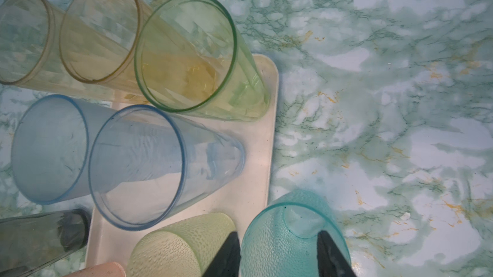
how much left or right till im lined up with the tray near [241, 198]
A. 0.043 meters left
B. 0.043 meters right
A.
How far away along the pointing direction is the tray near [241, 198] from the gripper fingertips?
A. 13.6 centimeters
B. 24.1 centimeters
A.
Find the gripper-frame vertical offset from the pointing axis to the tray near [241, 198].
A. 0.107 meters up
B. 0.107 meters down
B.
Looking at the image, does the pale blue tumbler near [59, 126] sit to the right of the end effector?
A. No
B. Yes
A.
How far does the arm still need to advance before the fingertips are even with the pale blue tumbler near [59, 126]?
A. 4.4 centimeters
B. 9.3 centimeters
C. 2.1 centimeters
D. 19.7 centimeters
B.
